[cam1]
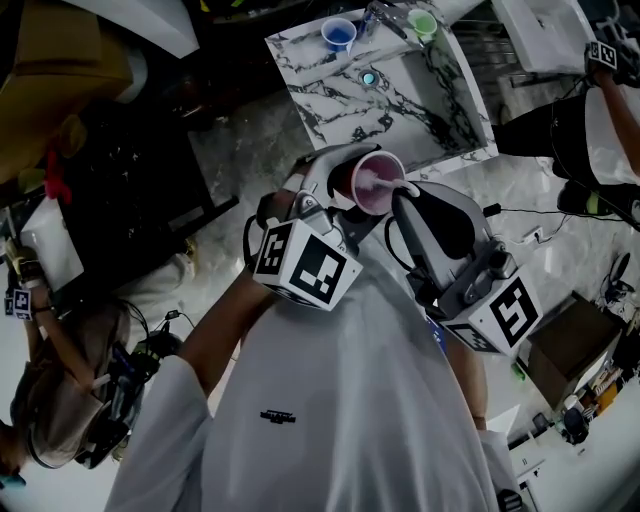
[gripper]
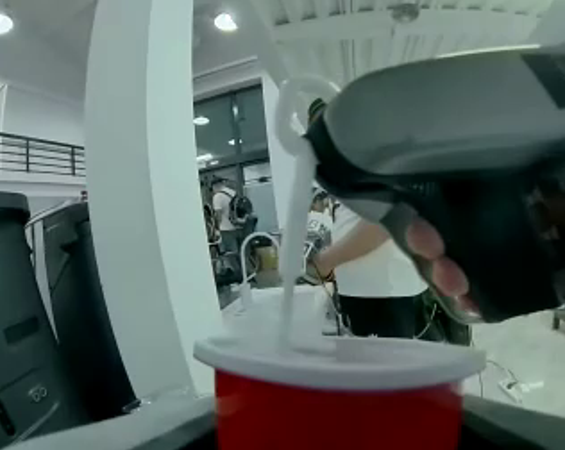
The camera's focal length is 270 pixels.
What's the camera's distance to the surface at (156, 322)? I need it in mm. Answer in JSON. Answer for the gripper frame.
{"value_mm": 628}
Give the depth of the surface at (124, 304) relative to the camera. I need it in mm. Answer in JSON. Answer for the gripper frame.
{"value_mm": 658}
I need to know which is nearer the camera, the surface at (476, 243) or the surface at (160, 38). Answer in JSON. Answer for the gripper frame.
{"value": "surface at (476, 243)"}
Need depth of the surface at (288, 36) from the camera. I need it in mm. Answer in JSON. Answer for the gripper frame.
{"value_mm": 2187}
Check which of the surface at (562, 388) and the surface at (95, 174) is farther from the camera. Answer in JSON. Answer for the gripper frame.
{"value": "surface at (562, 388)"}
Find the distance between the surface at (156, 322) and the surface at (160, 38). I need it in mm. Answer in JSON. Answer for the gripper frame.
{"value_mm": 730}
